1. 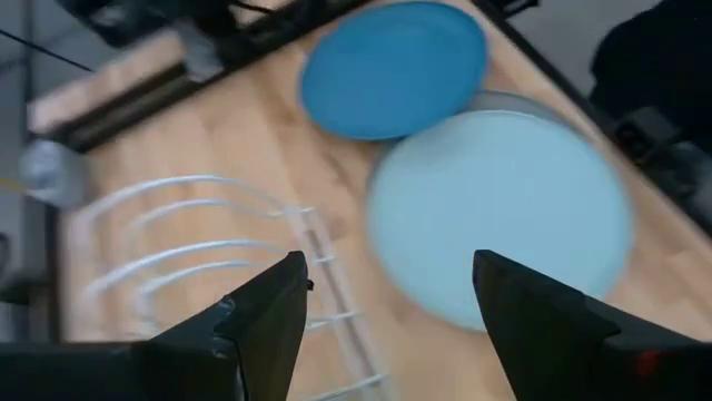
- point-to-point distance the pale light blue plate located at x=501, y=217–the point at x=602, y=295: 0.13 meters
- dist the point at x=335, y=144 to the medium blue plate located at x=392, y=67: 0.14 meters
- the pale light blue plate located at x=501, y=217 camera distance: 0.42 meters
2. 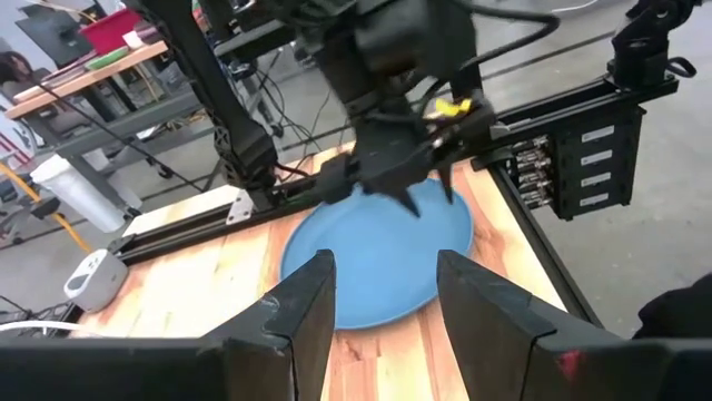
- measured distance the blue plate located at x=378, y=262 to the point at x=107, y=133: 2.79 meters
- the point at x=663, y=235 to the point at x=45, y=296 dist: 3.61 meters
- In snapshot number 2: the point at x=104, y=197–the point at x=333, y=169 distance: 3.26 meters
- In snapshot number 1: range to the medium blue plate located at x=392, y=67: 0.53 meters
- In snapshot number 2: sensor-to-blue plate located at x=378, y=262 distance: 0.47 meters
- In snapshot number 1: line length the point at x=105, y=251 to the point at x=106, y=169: 0.15 meters
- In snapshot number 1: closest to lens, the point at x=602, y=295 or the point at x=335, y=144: the point at x=602, y=295
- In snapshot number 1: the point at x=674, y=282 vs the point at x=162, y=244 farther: the point at x=162, y=244
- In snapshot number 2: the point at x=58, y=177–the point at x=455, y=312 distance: 3.40 meters
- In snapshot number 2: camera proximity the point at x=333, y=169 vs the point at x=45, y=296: the point at x=333, y=169
